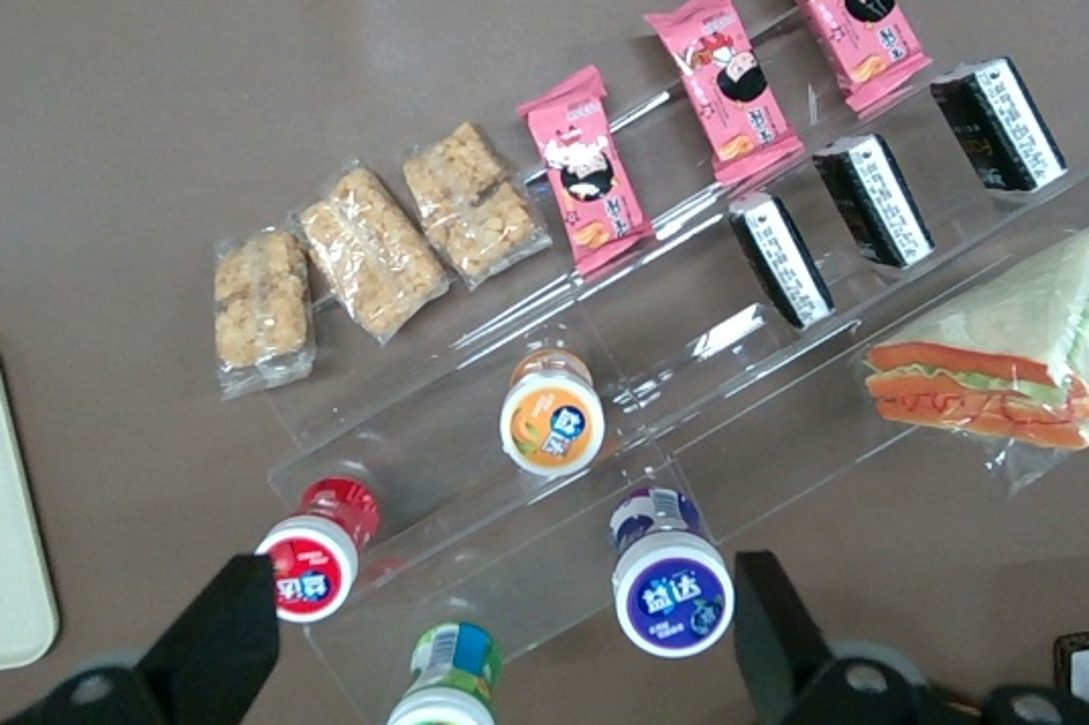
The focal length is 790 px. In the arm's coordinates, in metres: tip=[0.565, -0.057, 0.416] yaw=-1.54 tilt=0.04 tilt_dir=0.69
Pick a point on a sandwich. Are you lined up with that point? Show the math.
Sandwich: pixel (1029, 356)
Spot straight below the gripper: (564, 307)
Offset right in the picture ~ 0.203 m
Offset up in the picture ~ 0.005 m (measured in the arm's xy plane; from this camera angle, the point appears below the landing spot)
Picture right, in the arm's axes = (cos(yaw), sin(yaw)) = (cos(-1.54), sin(-1.54)) = (0.031, -1.000)
Picture up, in the arm's axes = (-sin(yaw), cos(yaw)) = (1.000, 0.031)
Move = offset right * picture right + offset up * picture up = 0.203 * (0.031, -1.000) + 0.005 * (1.000, 0.031) = (0.011, -0.203) m
Goal = tip + move = (0.565, -0.057) + (0.011, -0.203) = (0.576, -0.260) m
Distance to move = sqrt(0.011**2 + (-0.203)**2) = 0.203 m
Lined up (within 0.02 m)? 0.203 >= 0.02, so no
